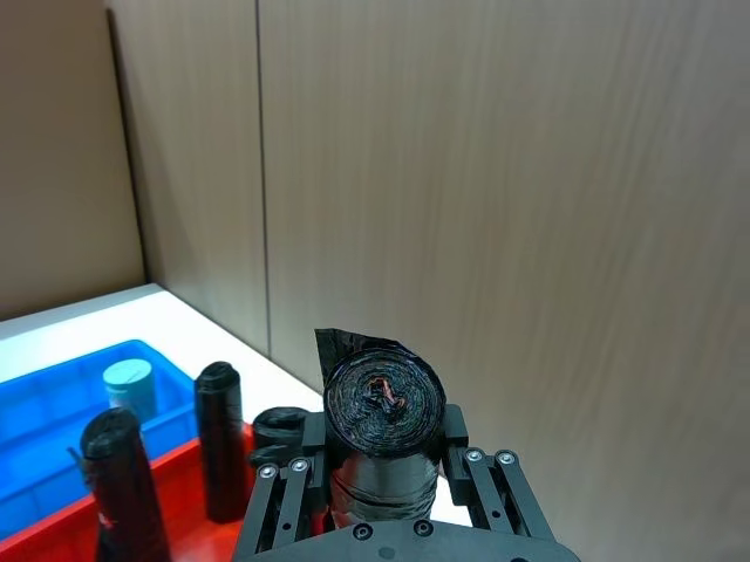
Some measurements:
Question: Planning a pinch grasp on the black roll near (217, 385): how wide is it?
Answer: Maybe 3.6 cm.

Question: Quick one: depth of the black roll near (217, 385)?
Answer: Roughly 38.4 cm.

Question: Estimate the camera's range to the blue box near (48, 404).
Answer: Close to 53.0 cm.

